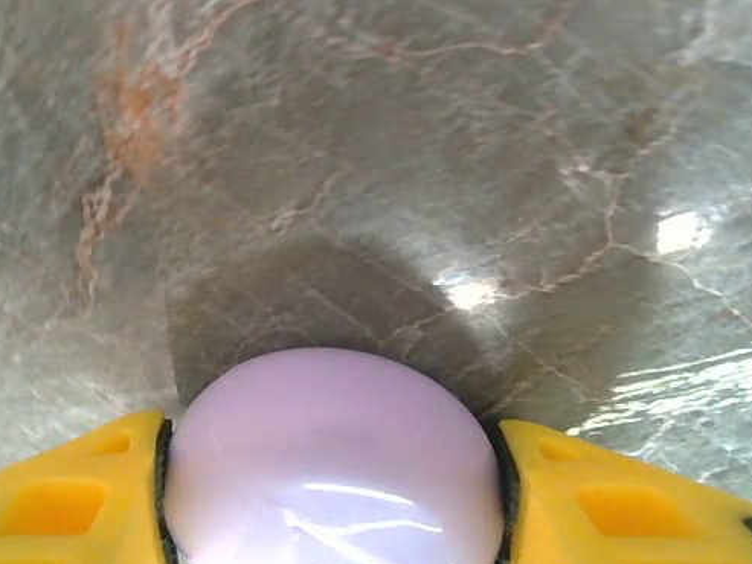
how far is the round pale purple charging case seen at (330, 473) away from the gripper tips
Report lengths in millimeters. ~15 mm
